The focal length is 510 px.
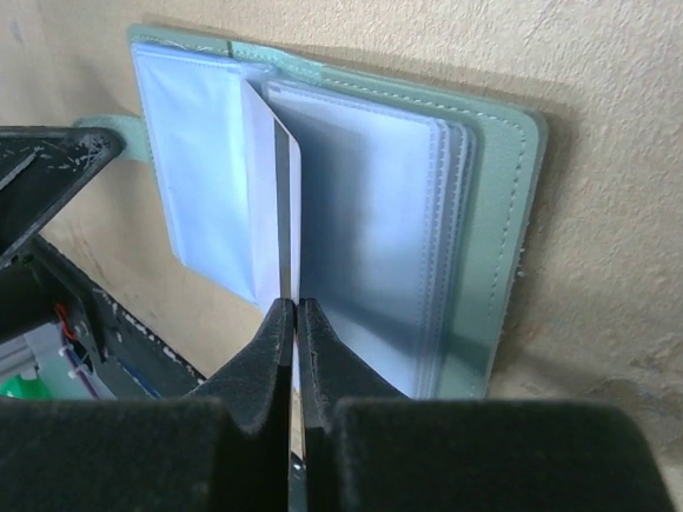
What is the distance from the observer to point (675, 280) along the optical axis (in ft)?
0.332

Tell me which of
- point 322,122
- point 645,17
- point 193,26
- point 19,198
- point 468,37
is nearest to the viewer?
point 645,17

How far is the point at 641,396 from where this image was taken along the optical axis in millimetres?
115

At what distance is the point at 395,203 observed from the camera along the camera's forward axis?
12.8cm

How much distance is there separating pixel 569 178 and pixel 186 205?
14.0cm

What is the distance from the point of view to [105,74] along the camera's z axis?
228mm

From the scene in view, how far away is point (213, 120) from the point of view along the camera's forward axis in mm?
165

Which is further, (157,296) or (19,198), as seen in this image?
(157,296)

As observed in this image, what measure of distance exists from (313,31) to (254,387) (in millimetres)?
98

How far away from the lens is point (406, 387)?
0.154 meters

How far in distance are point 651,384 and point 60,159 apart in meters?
0.229

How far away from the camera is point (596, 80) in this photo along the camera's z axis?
0.315 feet

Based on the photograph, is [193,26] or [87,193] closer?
[193,26]

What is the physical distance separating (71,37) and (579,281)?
0.810 feet

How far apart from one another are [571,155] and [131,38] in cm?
17.1

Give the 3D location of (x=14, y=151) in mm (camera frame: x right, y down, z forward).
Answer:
(-142, -45, 210)

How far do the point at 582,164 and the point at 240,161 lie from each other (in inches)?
3.98

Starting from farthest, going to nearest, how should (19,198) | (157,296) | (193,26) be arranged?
(157,296), (19,198), (193,26)

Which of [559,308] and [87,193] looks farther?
[87,193]

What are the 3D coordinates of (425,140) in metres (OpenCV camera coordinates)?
(0.018, -0.025, 0.115)

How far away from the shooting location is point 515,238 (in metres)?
0.114

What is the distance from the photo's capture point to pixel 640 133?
9.5 centimetres

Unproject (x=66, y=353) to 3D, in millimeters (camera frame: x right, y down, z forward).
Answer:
(-290, 103, 515)
